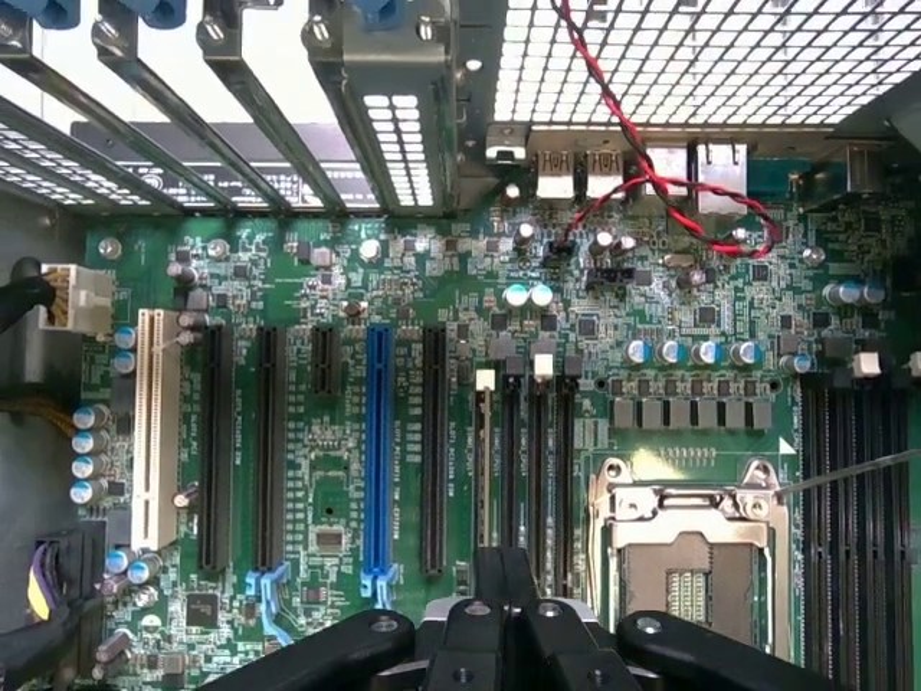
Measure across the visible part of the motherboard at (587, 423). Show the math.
Physical size ≈ 30.8 cm
Opposite edges: (84, 425), (908, 423)
Size in pixels = √((908 - 84)² + (425 - 423)²) = 824 px
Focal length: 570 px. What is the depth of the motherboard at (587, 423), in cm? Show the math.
Distance = focal length × physical size / size in pixels = 570 × 30.8 / 824 = 21.3 cm
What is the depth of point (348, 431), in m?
0.22
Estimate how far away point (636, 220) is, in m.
0.22
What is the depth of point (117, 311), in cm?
21.6
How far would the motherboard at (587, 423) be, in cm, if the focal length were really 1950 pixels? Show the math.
Distance = focal length × physical size / size in pixels = 1950 × 30.8 / 824 = 72.9 cm
